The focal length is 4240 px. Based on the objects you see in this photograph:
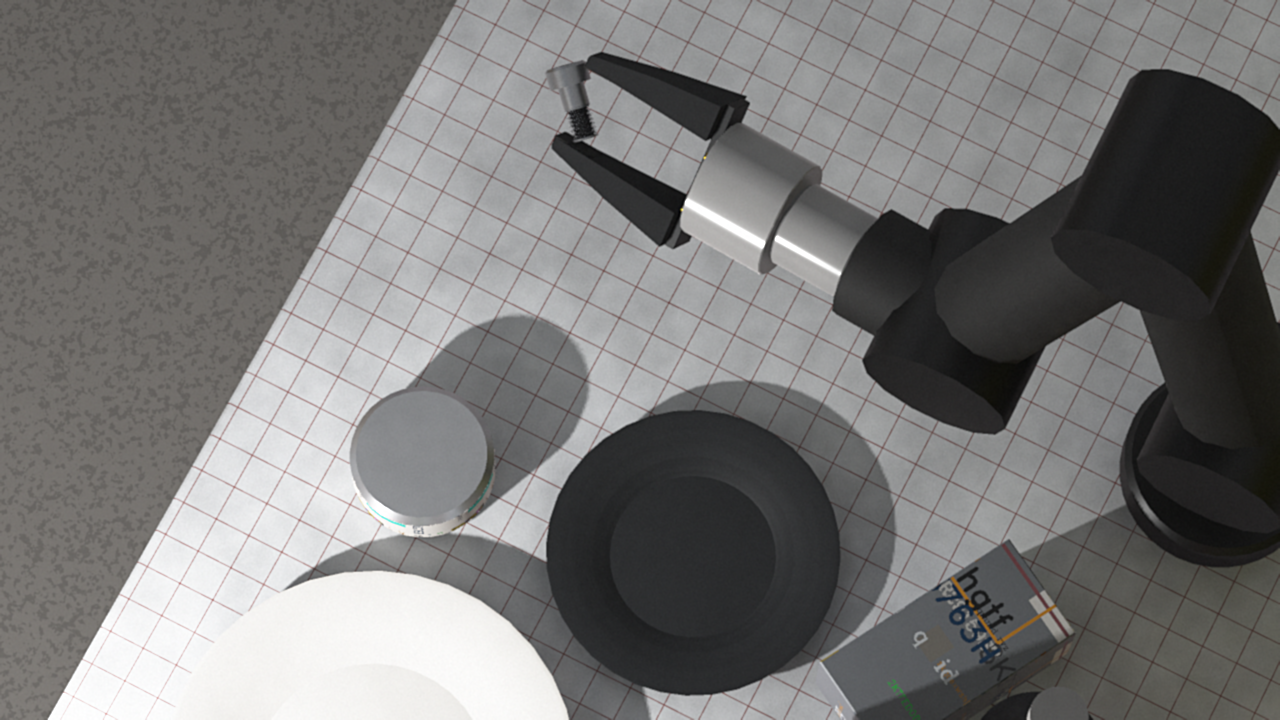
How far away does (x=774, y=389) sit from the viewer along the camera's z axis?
253.2 centimetres

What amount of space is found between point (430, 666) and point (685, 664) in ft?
0.49

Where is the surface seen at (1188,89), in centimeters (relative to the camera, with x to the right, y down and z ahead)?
(27.4, -13.5, 212.0)

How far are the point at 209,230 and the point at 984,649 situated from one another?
41.50 inches

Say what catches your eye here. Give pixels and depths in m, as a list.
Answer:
- bolt (573, 96): 2.443 m
- box (951, 646): 2.429 m

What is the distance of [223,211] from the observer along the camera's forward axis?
3.30 metres

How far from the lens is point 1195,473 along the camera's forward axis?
2373 mm

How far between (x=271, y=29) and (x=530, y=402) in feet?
2.94

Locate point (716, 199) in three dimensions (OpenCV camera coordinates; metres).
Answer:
(0.043, -0.091, 2.395)

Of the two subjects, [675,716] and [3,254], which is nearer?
[675,716]

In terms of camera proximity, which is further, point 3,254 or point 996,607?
point 3,254

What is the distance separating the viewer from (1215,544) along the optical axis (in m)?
2.47

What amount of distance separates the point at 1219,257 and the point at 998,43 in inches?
20.03

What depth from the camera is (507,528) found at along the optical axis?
2507mm

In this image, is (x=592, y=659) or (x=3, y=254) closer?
(x=592, y=659)

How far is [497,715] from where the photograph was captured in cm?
246.6

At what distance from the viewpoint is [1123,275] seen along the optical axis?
7.022 feet

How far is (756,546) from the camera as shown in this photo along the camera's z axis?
250.0cm
